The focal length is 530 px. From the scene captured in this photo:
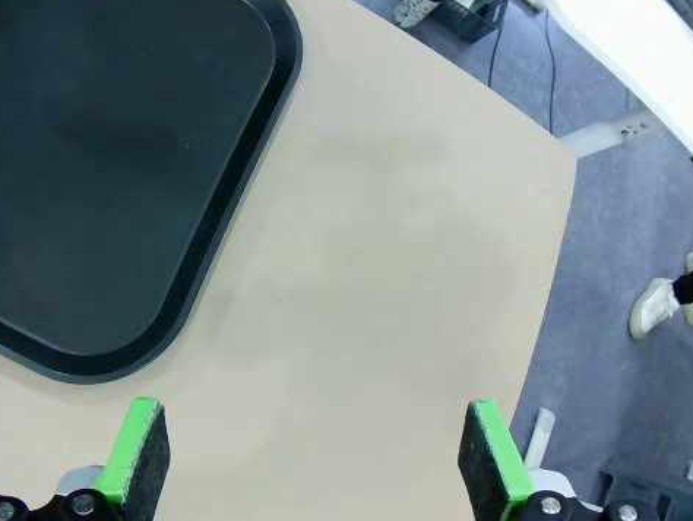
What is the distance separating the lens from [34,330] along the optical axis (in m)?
0.243

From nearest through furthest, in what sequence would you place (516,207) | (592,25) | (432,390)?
(432,390) → (516,207) → (592,25)

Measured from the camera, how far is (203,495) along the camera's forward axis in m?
0.272

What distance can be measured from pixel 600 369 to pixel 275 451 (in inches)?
61.03

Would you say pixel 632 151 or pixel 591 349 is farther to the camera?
pixel 632 151

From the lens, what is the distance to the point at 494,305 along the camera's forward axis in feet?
1.185

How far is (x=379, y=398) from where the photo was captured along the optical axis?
32.0 cm

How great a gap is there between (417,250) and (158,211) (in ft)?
0.537

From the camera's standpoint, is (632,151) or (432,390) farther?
(632,151)

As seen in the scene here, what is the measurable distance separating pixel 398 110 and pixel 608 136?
1.736 ft

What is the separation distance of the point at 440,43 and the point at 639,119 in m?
0.928

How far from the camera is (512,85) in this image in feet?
5.117

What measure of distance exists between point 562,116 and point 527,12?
1.280ft

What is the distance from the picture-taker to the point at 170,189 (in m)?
0.279

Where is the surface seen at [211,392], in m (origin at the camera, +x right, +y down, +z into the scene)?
(-0.075, 0.074, 0.282)

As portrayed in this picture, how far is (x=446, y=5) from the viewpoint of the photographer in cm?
133.3

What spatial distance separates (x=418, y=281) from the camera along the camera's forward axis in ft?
1.112

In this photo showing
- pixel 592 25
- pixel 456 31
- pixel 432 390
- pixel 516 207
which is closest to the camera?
pixel 432 390

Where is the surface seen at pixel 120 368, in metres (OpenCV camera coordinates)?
(-0.116, 0.056, 0.250)

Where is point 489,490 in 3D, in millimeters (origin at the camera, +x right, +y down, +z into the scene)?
(33, 53, 110)

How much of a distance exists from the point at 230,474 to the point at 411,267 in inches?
6.69

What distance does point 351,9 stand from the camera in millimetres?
342
